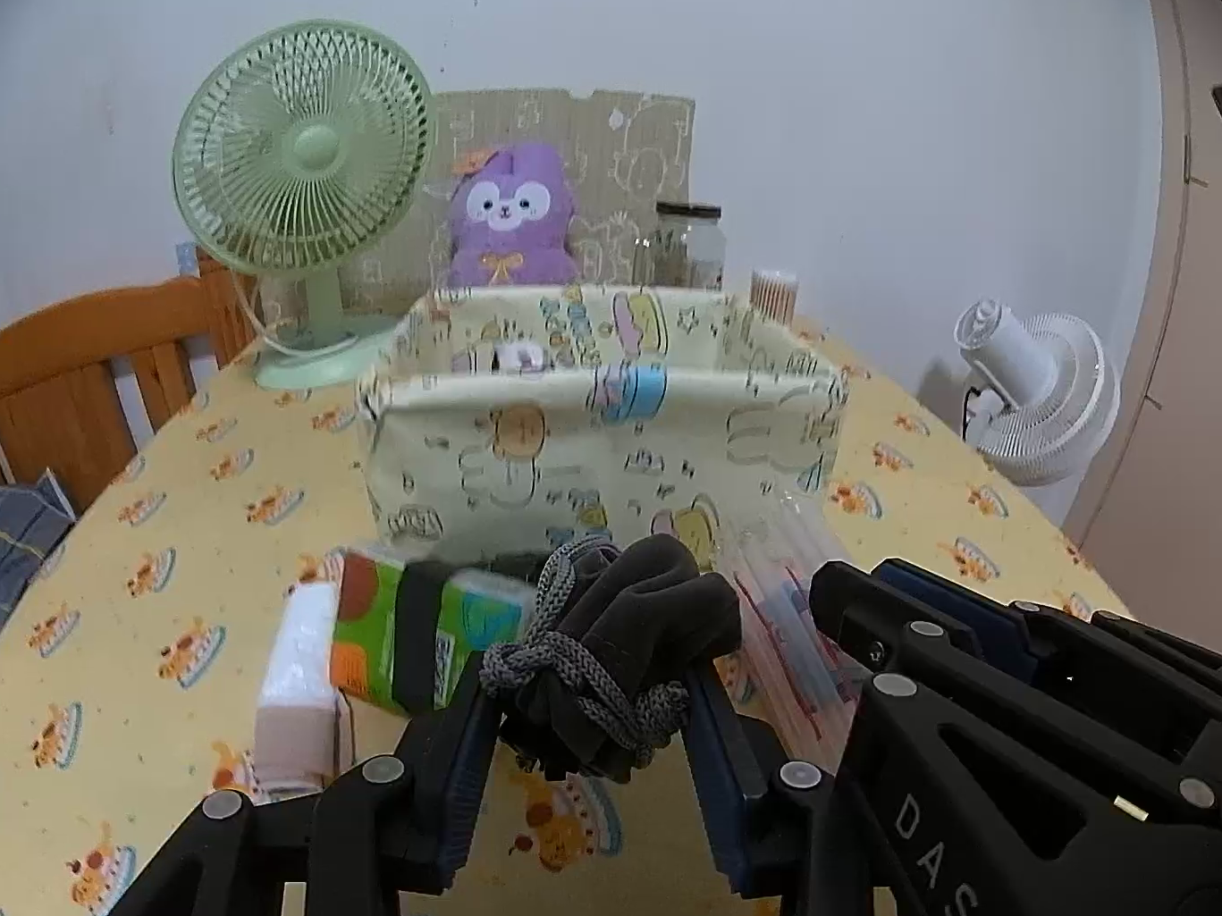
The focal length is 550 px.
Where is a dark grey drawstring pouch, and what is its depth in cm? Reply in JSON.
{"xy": [626, 642], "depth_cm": 10.9}
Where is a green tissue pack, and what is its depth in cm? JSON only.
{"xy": [370, 630], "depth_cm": 17.9}
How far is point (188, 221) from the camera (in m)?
0.28
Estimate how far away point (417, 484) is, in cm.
20.4
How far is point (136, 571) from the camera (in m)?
0.24
